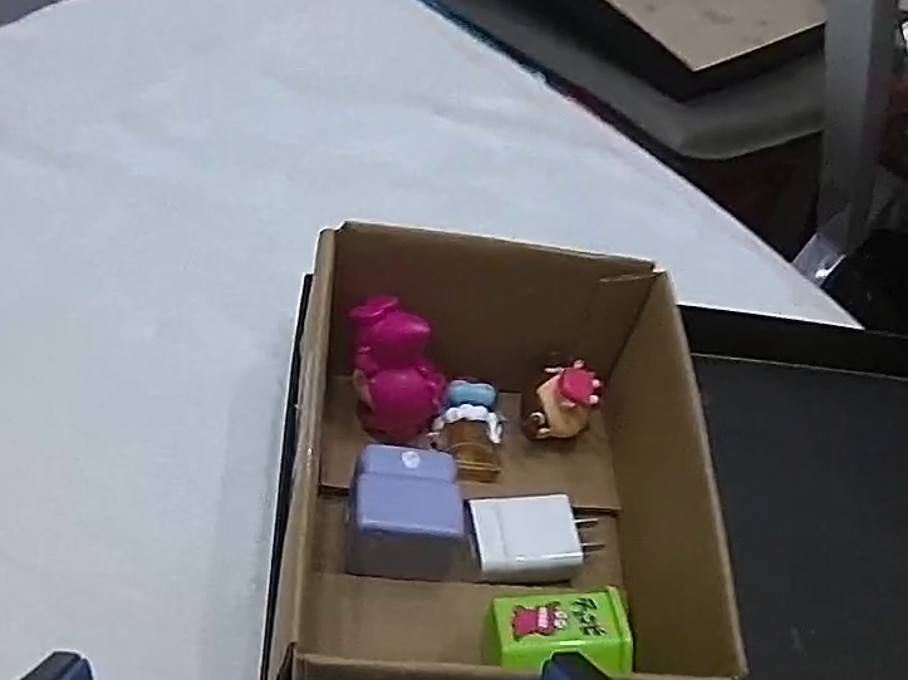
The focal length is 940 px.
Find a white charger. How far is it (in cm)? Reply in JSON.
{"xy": [528, 541], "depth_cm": 37.9}
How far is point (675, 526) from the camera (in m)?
0.342
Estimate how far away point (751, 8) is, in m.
0.785
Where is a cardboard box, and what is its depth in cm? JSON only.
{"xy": [381, 665], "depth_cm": 27.3}
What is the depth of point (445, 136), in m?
0.589
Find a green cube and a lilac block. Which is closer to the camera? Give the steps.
Green cube: at (563, 620), depth: about 32.2 cm
Lilac block: at (402, 489), depth: about 36.3 cm
Compare the depths: 32.2 < 36.3
Closer: green cube
